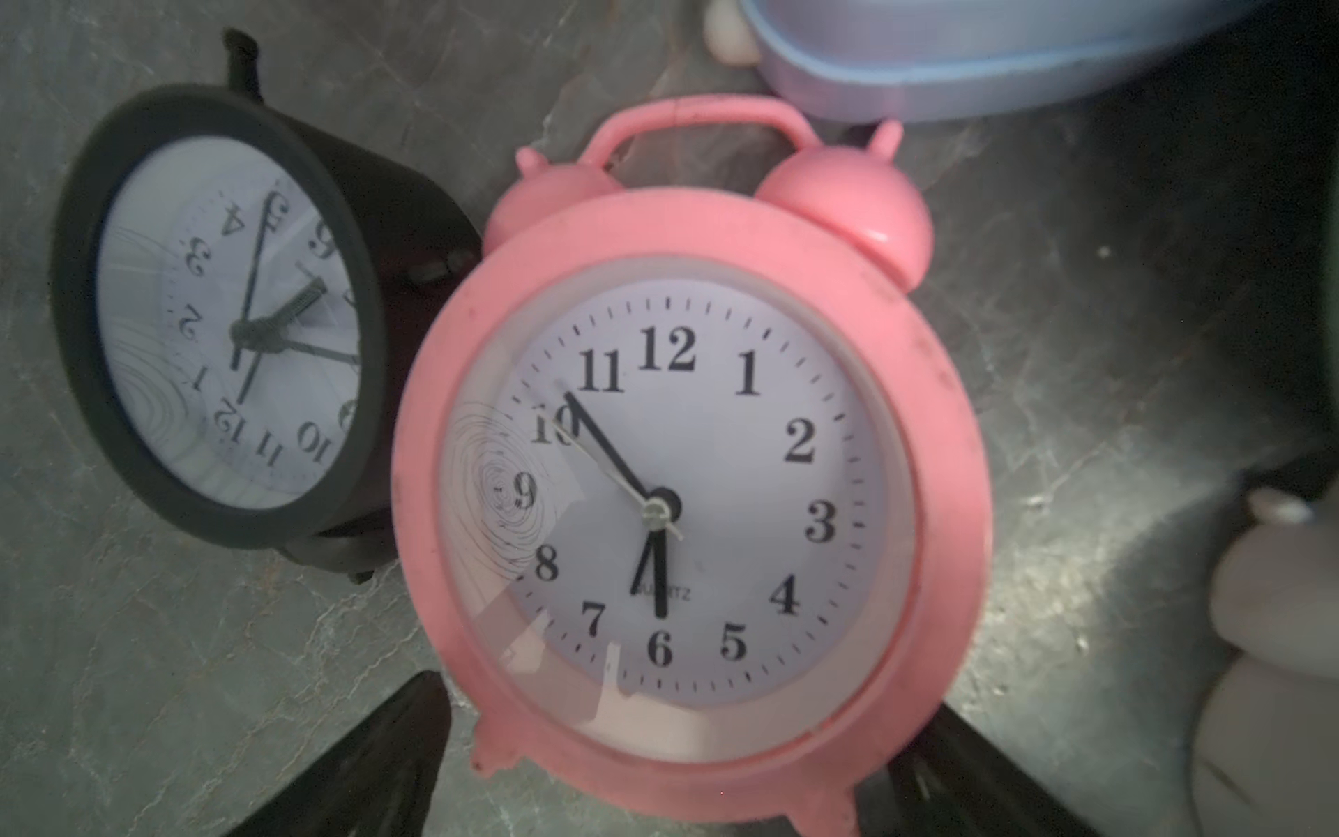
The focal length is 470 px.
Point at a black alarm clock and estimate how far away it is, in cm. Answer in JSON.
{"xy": [262, 259], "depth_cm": 9.8}
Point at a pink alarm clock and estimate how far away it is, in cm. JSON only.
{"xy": [690, 478], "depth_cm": 8.5}
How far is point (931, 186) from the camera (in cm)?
9.7
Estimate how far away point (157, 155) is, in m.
0.10
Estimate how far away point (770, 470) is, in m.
0.08
